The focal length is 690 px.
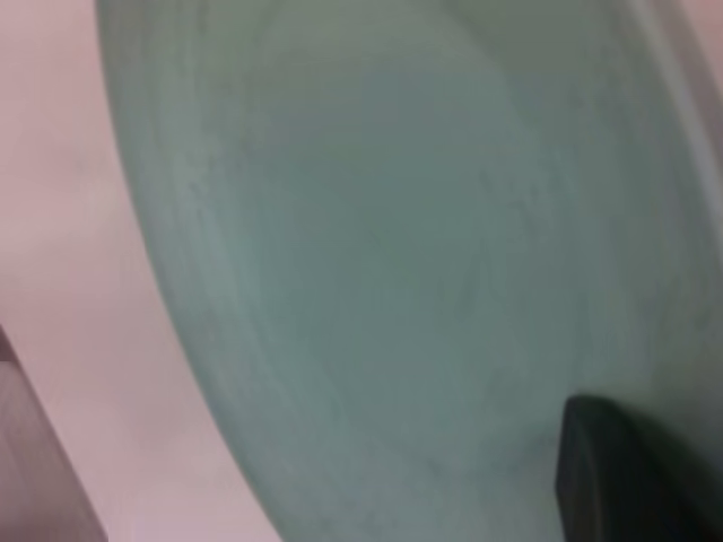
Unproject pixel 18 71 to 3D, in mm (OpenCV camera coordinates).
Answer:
(-199, -122, 410)

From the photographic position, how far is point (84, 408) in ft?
1.098

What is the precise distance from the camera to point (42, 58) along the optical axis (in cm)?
41.1

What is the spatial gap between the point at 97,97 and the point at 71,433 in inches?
7.37

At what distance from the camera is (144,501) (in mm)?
315

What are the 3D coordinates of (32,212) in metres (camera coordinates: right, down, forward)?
(-0.175, -0.035, 0.376)

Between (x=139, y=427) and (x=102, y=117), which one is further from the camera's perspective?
(x=102, y=117)

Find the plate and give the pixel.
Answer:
(395, 250)

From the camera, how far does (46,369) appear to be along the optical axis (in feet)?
1.130

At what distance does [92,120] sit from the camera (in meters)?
0.389

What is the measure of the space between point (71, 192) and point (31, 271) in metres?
0.048

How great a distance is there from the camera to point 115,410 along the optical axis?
13.05 inches

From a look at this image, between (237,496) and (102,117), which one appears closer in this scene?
(237,496)

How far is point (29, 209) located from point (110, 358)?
0.102 metres

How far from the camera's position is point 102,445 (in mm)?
327

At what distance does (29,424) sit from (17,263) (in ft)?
0.293

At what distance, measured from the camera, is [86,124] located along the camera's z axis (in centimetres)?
38.9
